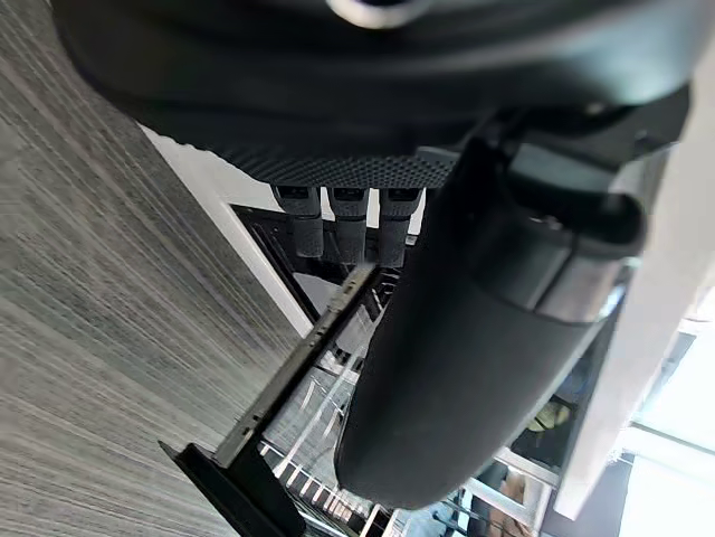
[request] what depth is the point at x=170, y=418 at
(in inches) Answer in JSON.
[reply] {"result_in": 30.8}
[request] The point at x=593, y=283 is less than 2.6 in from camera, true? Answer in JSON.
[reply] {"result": true}
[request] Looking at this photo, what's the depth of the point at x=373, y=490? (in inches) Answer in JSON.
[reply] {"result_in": 2.5}
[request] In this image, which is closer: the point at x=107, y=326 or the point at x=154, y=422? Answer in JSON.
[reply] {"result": "point at x=107, y=326"}
